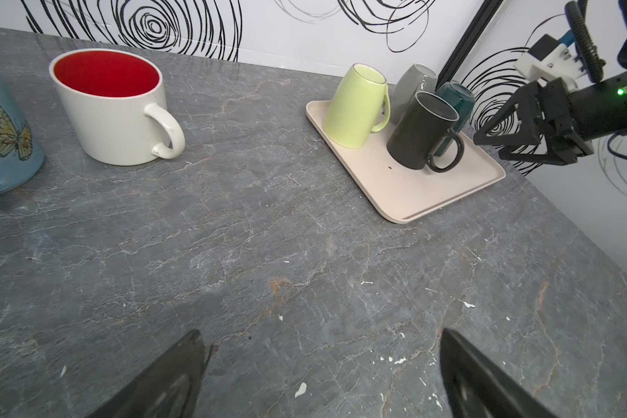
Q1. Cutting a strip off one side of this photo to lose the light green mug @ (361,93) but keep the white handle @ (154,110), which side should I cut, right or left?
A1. right

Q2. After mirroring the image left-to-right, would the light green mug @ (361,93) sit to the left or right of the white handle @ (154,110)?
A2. left

